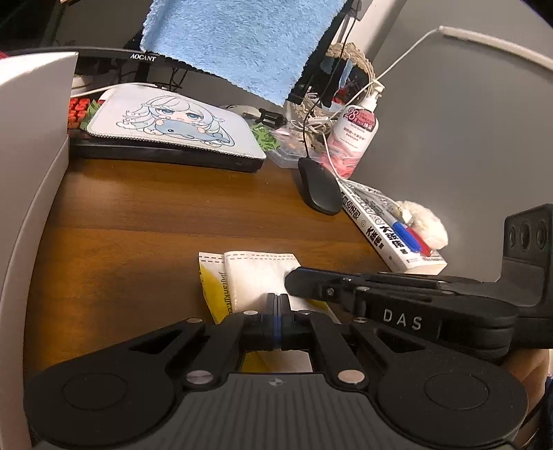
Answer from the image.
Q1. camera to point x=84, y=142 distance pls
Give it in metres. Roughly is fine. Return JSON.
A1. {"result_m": 0.19}

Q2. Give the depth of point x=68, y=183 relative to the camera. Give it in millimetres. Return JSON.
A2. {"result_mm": 169}

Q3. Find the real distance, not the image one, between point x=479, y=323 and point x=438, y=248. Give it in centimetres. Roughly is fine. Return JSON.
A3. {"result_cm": 29}

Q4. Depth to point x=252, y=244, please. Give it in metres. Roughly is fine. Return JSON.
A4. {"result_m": 0.22}

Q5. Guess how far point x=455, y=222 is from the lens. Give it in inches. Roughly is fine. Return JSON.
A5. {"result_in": 13}

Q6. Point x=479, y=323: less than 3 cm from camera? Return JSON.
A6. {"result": false}

